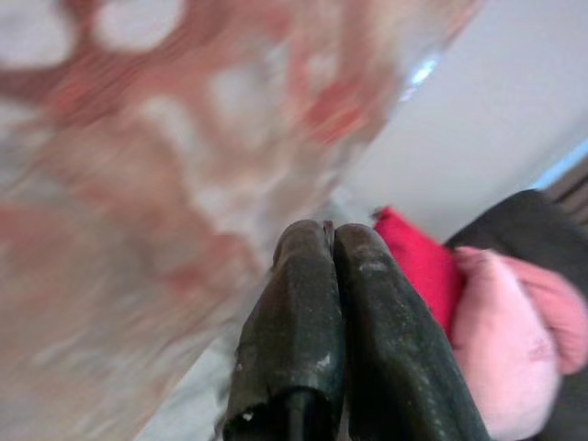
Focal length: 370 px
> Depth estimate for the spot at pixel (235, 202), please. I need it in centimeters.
17.7
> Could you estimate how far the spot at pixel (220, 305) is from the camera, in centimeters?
24.5
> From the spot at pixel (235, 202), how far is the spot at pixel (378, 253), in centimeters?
11.3
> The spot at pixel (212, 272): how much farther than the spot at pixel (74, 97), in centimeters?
10.8
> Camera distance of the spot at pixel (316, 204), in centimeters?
22.7
